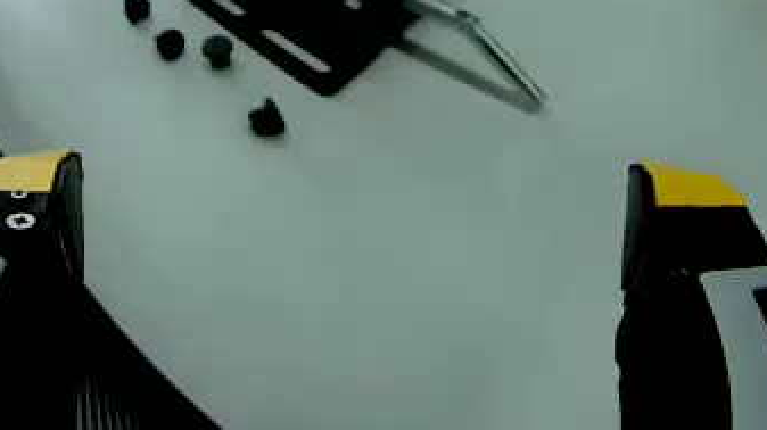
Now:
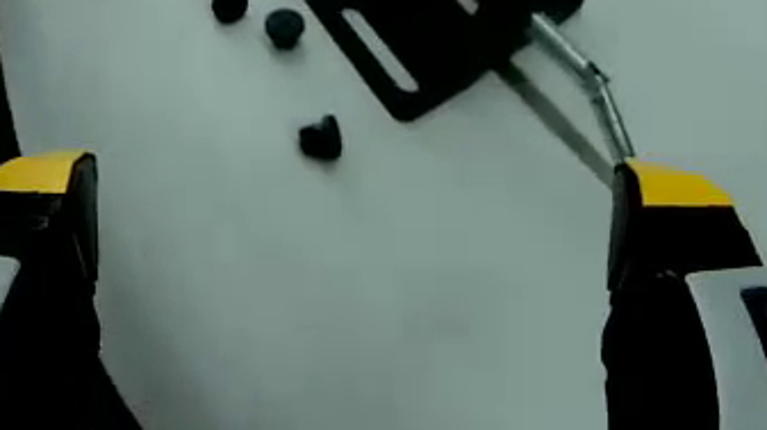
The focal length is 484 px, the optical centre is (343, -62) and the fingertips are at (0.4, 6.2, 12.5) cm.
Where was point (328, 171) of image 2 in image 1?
[277, 142]
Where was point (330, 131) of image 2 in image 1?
[271, 111]
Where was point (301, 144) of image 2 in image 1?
[251, 126]
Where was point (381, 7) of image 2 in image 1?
[289, 22]
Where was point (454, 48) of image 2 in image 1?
[352, 37]
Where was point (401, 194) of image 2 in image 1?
[340, 146]
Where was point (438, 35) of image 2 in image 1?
[338, 30]
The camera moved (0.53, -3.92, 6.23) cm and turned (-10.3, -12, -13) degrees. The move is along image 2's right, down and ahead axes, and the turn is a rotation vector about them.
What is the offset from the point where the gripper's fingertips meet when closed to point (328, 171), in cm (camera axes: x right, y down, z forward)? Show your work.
In image 1: (277, 142)
Lens distortion: large, but it has little effect on this depth
Without the rotation = (277, 142) rotated by (10.3, 12, 13) degrees = (347, 37)
Disparity in y = 37 - 171 = -134 px
Pixels from centre = 37 - (-62) = 99 px
Depth = (focal length * move down - pixels from centre * move ahead) / disparity = (484 * (-3.92) - 99 * 6.23) / (-134) = (-1897.28 - 616.77) / (-134) = -2514.05 / (-134) = 18.8 cm
Right of the camera ~ -0.6 cm
Down from the camera ~ 9.9 cm
Offset = (right, down, depth) - fingertips = (-0.6, 9.9, 18.8) - (0.4, 6.2, 12.5) = (-1.0, 3.7, 6.3) cm
Would the fingertips close on that exact spot? no
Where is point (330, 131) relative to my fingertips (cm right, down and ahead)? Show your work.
In image 1: (271, 111)
Lens distortion: small
Without the rotation = (271, 111) rotated by (10.3, 12, 13) degrees = (348, 8)
Disparity in y = 8 - 131 = -123 px
Pixels from centre = 8 - (-62) = 70 px
Depth = (focal length * move down - pixels from centre * move ahead) / disparity = (484 * (-3.92) - 70 * 6.23) / (-123) = (-1897.28 - 436.1) / (-123) = -2333.38 / (-123) = 19.0 cm
Right of the camera ~ -0.5 cm
Down from the camera ~ 8.0 cm
Offset = (right, down, depth) - fingertips = (-0.5, 8.0, 19.0) - (0.4, 6.2, 12.5) = (-0.9, 1.8, 6.5) cm
Would the fingertips close on that exact spot? no
